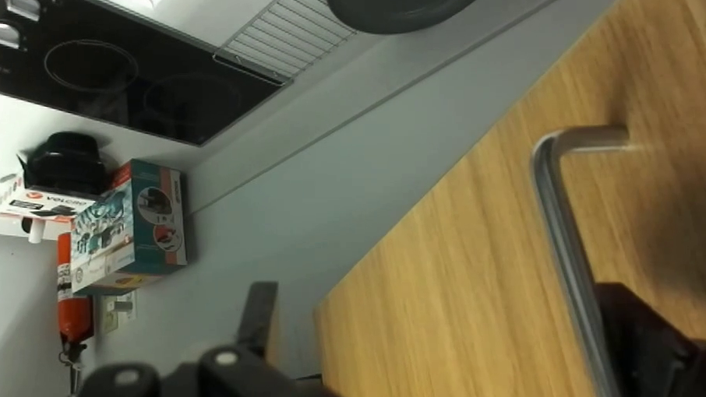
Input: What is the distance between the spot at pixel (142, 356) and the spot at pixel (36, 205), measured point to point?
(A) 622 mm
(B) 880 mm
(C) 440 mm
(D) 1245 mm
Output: C
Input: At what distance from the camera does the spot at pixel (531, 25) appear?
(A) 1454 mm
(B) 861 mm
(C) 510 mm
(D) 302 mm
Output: B
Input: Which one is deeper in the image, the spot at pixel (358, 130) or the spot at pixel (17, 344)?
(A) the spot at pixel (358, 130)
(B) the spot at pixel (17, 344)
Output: B
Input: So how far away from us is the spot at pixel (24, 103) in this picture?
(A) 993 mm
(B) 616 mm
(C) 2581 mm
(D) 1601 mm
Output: A
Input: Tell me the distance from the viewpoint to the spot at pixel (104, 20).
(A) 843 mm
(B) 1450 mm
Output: A
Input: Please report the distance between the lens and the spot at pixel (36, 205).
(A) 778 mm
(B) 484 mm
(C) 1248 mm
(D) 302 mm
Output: C
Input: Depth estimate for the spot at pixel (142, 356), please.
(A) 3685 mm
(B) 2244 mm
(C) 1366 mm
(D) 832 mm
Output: C
